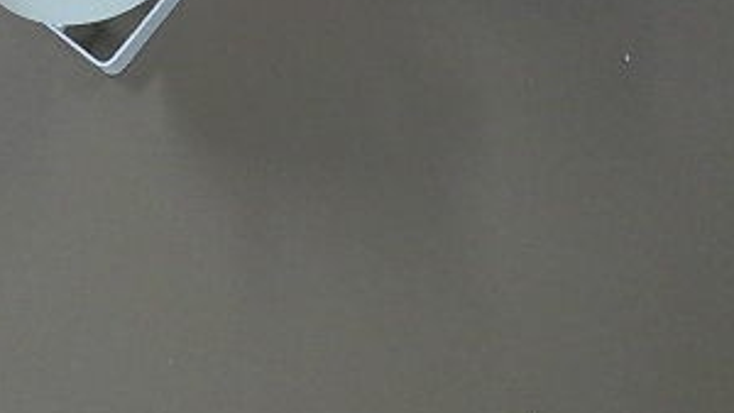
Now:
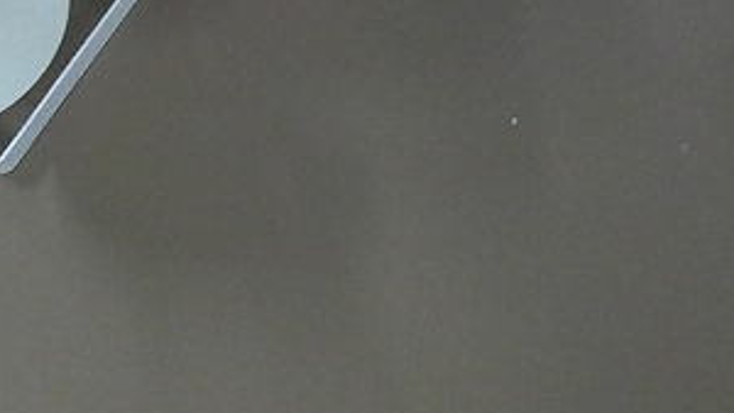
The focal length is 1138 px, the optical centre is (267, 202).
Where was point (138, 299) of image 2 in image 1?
[236, 211]
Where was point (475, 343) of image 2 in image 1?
[570, 277]
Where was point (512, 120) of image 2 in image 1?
[623, 59]
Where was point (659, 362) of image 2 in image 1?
out of view
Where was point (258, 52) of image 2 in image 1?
out of view
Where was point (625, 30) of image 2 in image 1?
out of view
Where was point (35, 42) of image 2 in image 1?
out of view
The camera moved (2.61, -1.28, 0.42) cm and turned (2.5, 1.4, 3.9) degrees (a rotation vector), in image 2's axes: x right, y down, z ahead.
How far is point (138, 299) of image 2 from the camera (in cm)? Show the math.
In image 1: (236, 211)
Lens distortion: small
Without the rotation = (236, 211) rotated by (-2.5, -1.4, -3.9) degrees = (210, 264)
Shift in x = 210 − 138 = 72 px
Pixels from centre = 210 − 267 = -57 px
Depth = (focal length × move right − pixels from centre × move ahead) ÷ shift = (1138 × 2.61 − (-57) × 0.42) ÷ 72 = (2970.18 − (-23.94)) ÷ 72 = 2994.12 ÷ 72 = 41.6 cm
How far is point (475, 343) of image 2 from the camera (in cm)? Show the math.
In image 1: (570, 277)
Lens distortion: small
Without the rotation = (570, 277) rotated by (-2.5, -1.4, -3.9) degrees = (547, 307)
Shift in x = 547 − 475 = 72 px
Pixels from centre = 547 − 267 = 280 px
Depth = (focal length × move right − pixels from centre × move ahead) ÷ shift = (1138 × 2.61 − 280 × 0.42) ÷ 72 = (2970.18 − 117.6) ÷ 72 = 2852.58 ÷ 72 = 39.6 cm
